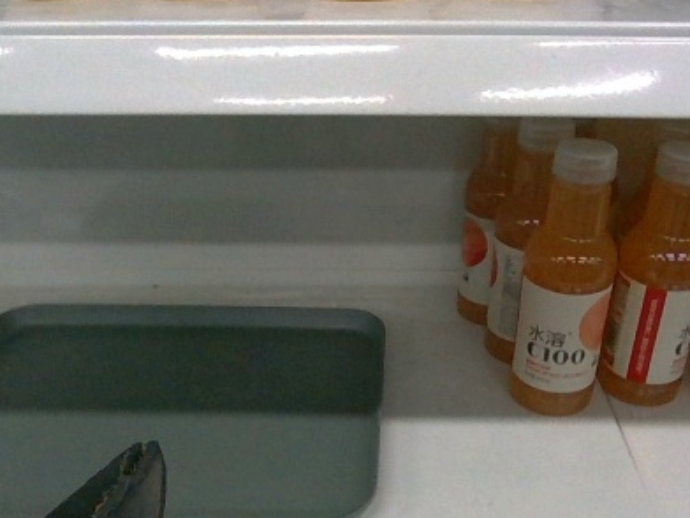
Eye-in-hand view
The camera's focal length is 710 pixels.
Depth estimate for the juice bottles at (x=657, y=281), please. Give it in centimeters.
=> 47.9
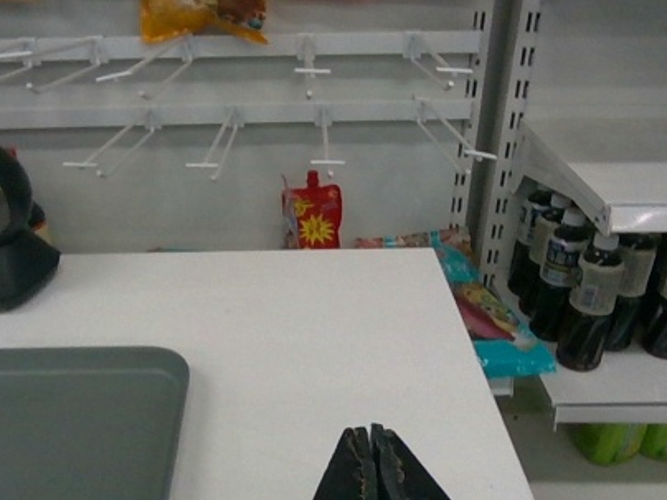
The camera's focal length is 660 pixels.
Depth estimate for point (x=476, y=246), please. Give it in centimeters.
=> 119.5
